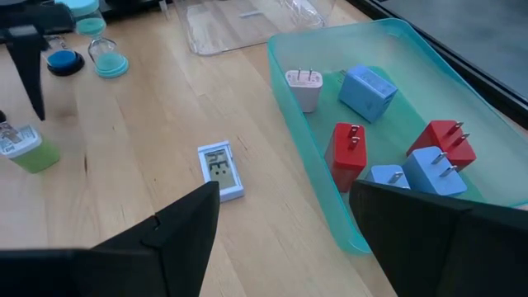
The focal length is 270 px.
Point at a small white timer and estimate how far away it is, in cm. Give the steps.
Pixel: (219, 168)
Edges: (204, 176), (235, 167)
Size in the image = √((235 − 204)² + (176 − 167)²) = 32 px
True size ≈ 3.3 cm
Depth = focal length × true size / size in the image = 270 × 3.3 / 32 = 27.8 cm
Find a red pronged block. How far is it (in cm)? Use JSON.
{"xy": [345, 155], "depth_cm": 23.9}
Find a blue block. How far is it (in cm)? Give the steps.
Pixel: (367, 91)
Edges: (353, 109), (377, 75)
Size in the image = √((377 − 353)² + (109 − 75)²) = 42 px
True size ≈ 4.7 cm
Depth = focal length × true size / size in the image = 270 × 4.7 / 42 = 30.2 cm
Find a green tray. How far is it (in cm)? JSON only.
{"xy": [382, 44], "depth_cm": 35.9}
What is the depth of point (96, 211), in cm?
26.5
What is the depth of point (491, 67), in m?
1.717
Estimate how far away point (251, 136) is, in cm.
31.9
